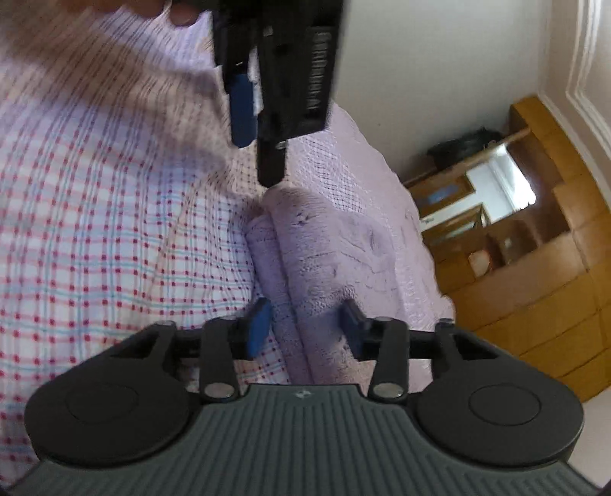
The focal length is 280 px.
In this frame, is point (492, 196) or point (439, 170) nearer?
point (439, 170)

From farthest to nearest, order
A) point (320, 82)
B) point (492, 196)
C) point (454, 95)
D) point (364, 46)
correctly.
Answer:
point (492, 196) → point (454, 95) → point (364, 46) → point (320, 82)

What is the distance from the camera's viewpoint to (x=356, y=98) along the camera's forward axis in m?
2.020

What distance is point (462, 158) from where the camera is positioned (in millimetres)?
2455

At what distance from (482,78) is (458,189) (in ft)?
16.875

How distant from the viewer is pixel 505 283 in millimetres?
2150

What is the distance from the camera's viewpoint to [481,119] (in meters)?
2.444

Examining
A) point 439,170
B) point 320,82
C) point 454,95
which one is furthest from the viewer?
point 439,170

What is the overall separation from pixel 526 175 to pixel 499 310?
6.027 feet

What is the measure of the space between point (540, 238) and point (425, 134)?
5.635 feet

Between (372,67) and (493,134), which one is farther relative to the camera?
(493,134)

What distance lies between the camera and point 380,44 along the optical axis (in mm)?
1541

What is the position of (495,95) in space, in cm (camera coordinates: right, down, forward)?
(199.4, -150.4, 211.0)

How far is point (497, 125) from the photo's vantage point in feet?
8.471

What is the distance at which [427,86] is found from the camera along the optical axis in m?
1.961

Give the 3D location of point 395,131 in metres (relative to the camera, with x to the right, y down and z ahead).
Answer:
(0.896, -1.060, 2.459)

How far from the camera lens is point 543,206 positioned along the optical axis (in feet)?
7.628

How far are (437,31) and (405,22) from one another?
0.959ft

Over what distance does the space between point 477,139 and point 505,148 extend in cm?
34.8

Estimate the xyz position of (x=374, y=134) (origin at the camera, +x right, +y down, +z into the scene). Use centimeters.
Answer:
(69.0, -101.1, 246.0)

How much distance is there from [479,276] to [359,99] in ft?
6.542

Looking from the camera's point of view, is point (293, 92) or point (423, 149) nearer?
point (293, 92)

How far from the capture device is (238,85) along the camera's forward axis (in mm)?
159
